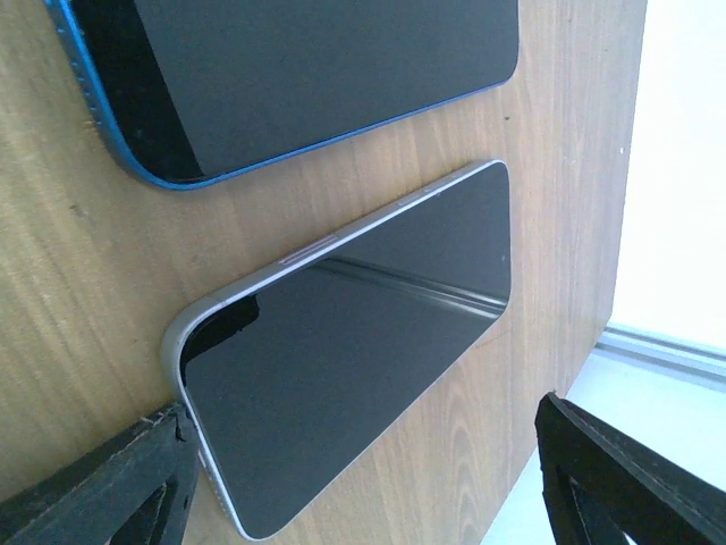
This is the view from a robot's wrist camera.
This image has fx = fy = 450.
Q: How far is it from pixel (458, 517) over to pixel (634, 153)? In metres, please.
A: About 0.35 metres
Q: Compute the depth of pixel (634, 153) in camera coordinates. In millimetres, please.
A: About 399 millimetres
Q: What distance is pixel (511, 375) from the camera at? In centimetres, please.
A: About 26 centimetres
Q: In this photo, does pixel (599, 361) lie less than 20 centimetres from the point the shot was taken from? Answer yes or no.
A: No
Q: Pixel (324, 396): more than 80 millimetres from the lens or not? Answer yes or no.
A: Yes
